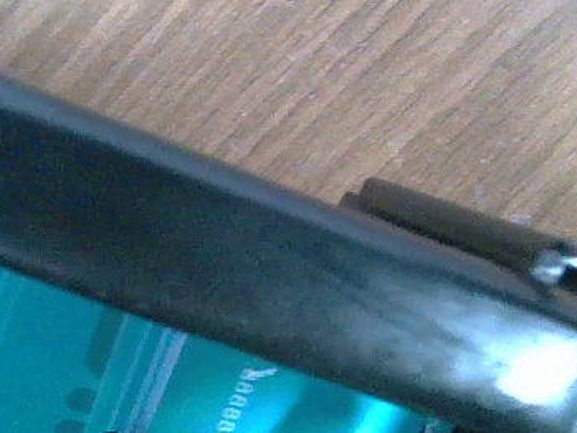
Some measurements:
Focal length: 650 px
Input: How far off is point [296, 172] from whoever took this picture? Roughly is fine. Write numbers in words.
Output: twelve centimetres
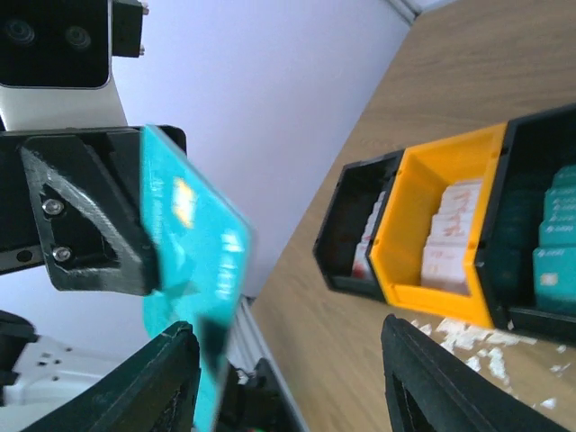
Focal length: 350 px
Input: How far off is point [89, 37] from whoever took this picture? Roughly is fine. Write numbers in words.
Output: fourteen centimetres
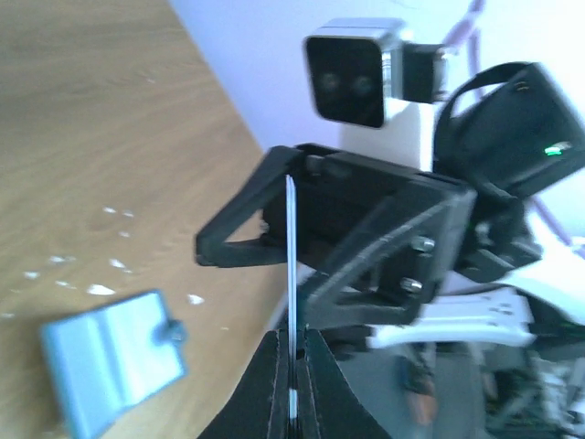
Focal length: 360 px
Input: How far off is point [142, 128] from whoever took this picture? Roughly is fine. Write numbers in words.
Output: forty-eight centimetres
